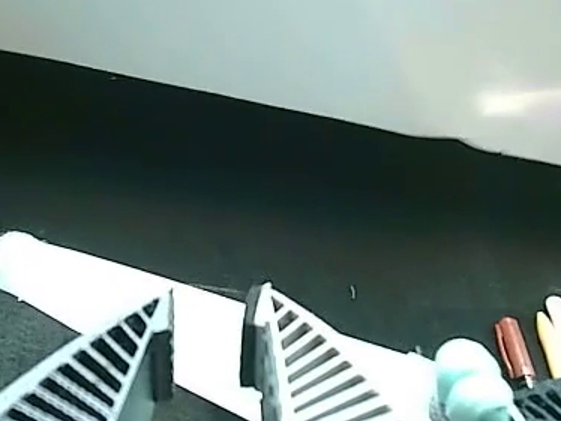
* **the white wall at 357,3 / point 420,265 distance (m):** 0.171
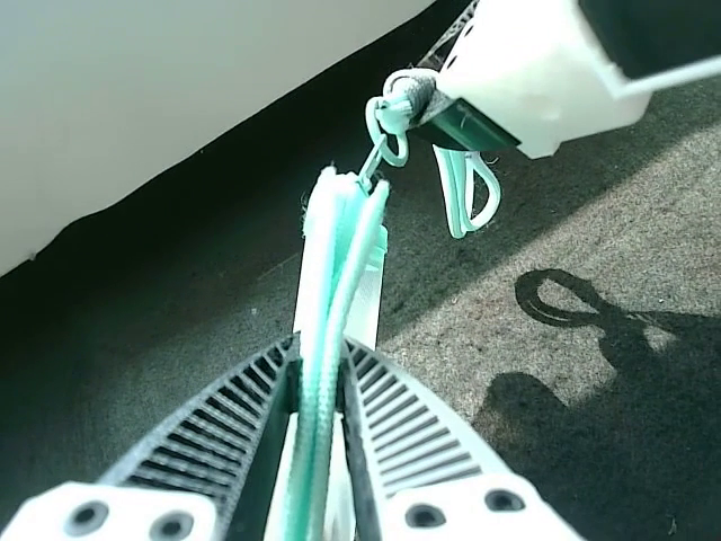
* **point 301,69 / point 703,482 distance (m):** 0.393
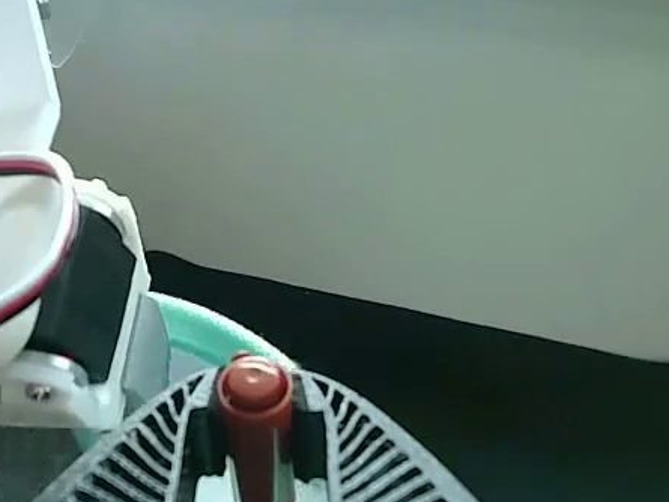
* **the pale wall at 486,149 / the red-brown cap at 256,387 distance (m):** 0.327
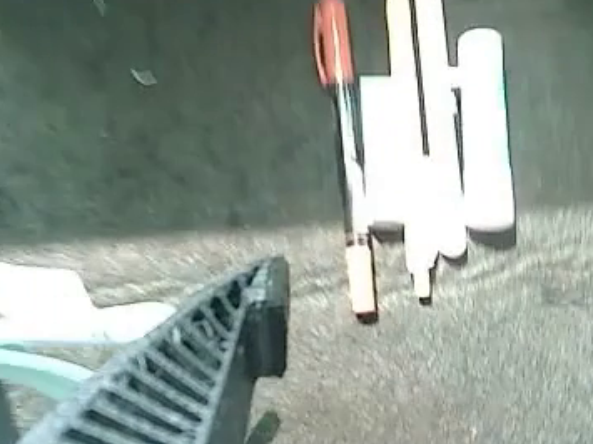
* **point 30,411 / the red-capped pen at 344,117 distance (m):** 0.160
